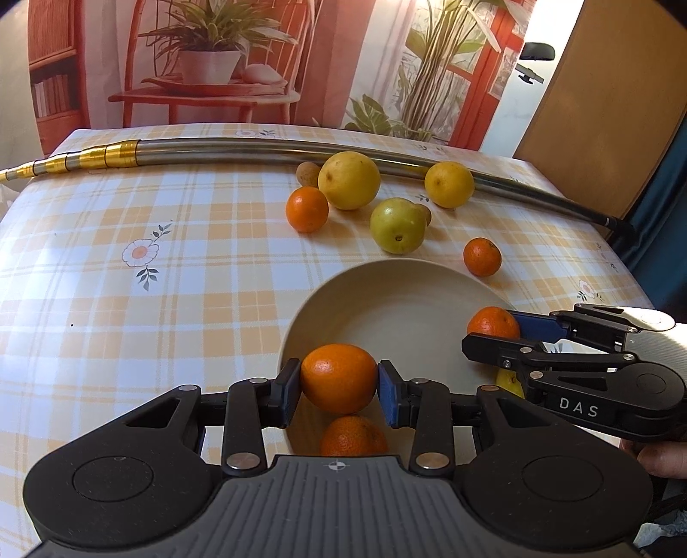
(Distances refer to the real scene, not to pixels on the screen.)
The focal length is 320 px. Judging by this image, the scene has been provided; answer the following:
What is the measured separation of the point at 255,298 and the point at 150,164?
21.9cm

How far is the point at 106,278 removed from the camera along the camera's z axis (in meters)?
0.195

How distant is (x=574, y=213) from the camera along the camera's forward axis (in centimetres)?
45.3

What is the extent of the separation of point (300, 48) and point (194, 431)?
0.731 m

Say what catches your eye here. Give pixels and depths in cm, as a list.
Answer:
- cream plate [386, 268]: 22.6 cm
- green fruit [398, 225]: 24.9 cm
- long metal pole [257, 149]: 31.1 cm

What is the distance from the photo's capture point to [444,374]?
204 mm

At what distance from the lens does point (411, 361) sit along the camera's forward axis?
0.673ft

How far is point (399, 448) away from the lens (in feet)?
0.528

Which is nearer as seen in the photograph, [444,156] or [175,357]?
[175,357]

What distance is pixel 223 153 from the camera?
304 mm

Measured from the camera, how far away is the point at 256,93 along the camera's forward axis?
24.10 inches

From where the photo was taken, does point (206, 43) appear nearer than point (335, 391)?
No

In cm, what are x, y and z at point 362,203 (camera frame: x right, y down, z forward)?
(2.2, -7.8, 28.3)

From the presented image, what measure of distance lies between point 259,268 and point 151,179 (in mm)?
171

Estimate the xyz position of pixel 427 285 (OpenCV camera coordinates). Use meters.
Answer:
(0.068, -0.004, 0.237)

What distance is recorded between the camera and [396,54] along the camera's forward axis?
0.571 meters

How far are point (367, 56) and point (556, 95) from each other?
17.14 inches

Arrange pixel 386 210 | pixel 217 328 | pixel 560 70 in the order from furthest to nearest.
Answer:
pixel 560 70 > pixel 386 210 > pixel 217 328
